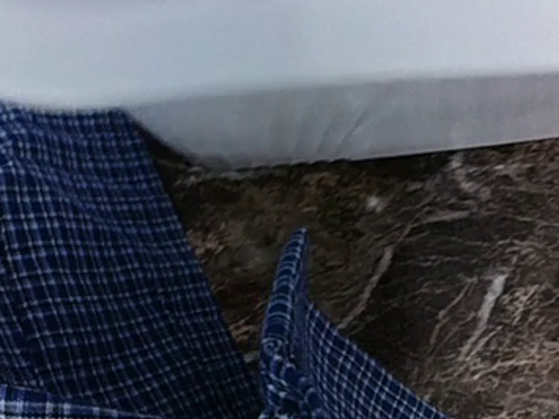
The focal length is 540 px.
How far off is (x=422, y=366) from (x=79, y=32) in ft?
0.658

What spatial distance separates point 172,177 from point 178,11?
172mm

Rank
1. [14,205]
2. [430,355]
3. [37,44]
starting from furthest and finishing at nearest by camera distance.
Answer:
[430,355], [14,205], [37,44]

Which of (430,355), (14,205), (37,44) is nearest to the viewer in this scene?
(37,44)

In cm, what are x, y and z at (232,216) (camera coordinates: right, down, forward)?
(-2.0, 0.3, 22.3)

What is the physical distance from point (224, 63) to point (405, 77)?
2.1cm

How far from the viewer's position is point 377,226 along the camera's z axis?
0.740ft

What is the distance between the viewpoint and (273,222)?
0.735 ft

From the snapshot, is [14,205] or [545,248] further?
[545,248]

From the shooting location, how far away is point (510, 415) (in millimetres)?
215

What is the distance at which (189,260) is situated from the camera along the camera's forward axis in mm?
216

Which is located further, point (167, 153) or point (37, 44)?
point (167, 153)

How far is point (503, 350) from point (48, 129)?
0.211 meters

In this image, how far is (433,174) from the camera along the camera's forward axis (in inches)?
9.06

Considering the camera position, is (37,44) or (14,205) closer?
(37,44)

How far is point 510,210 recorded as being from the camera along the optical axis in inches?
9.01

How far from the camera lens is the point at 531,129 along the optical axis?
20.3cm

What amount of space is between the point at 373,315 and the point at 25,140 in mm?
155

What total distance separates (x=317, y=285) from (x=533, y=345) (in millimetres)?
103

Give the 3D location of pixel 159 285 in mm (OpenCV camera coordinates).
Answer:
(-47, 30, 208)

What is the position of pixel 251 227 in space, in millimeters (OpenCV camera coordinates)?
(-12, 7, 223)

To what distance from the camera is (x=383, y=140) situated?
0.194 m

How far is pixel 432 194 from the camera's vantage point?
22.9cm
